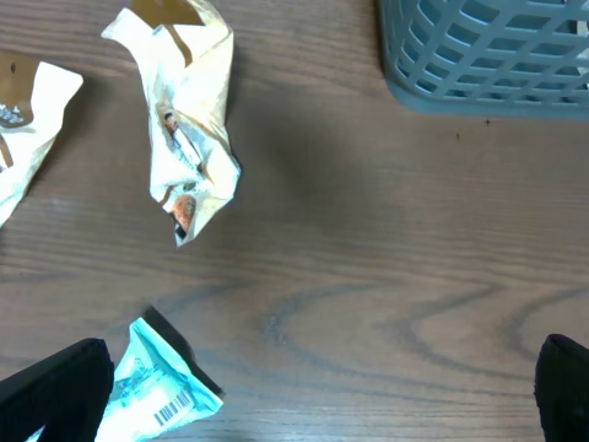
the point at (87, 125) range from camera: 345 mm
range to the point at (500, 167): 377 mm
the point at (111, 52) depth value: 367 mm
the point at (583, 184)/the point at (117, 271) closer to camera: The point at (117, 271)
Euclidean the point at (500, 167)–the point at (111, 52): 380 mm
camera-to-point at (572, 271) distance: 356 mm
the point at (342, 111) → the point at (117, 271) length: 242 mm
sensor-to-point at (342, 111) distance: 375 mm
